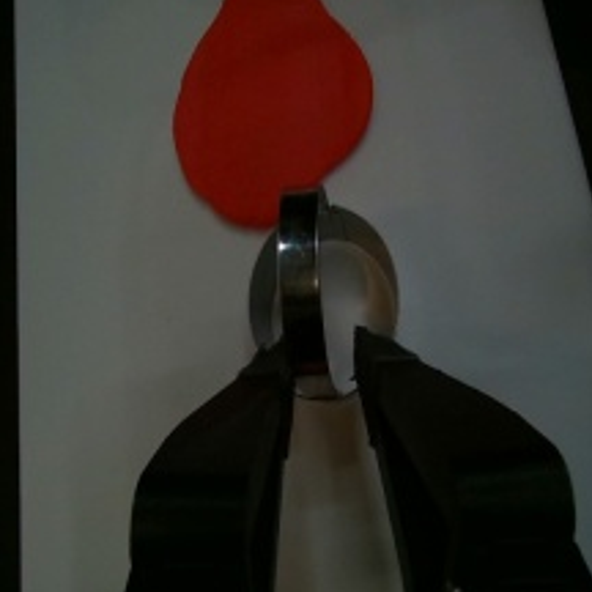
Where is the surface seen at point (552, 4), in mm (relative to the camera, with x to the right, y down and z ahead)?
(120, -103, 200)

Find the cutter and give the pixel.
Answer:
[324, 294]

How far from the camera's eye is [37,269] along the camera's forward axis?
23.5 cm

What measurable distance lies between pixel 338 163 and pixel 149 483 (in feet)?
0.512

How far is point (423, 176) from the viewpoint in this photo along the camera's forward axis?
19.8 cm

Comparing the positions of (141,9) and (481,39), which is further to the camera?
(141,9)

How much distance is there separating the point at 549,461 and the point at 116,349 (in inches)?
7.78

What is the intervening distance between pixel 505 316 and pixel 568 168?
5.7 centimetres

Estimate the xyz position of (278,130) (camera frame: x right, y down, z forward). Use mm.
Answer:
(-9, -60, 208)

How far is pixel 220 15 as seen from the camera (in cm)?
22.4

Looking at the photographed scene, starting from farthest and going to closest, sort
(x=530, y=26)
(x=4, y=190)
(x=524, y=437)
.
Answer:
(x=4, y=190) → (x=530, y=26) → (x=524, y=437)

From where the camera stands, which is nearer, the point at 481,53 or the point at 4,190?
the point at 481,53

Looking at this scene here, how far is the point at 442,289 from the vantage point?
188 mm

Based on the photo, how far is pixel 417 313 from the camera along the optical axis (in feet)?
0.617

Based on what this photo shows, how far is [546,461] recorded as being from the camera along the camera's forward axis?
2.82 inches

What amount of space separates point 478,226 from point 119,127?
192 millimetres

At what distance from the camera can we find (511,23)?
0.202 metres

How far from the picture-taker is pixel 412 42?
21.1cm
